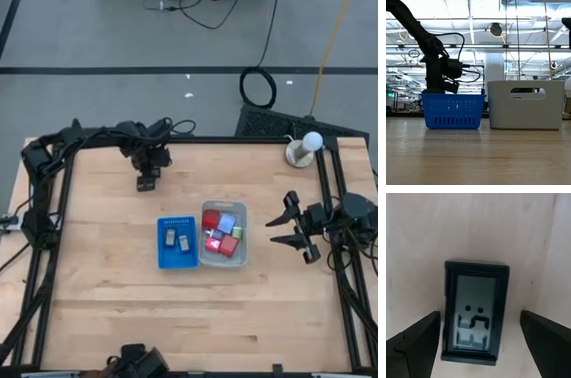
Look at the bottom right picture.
**Question:** How far does the grey display at 475,312 lie from the point of view of this shot (centimetres)?
**Answer:** 10 centimetres.

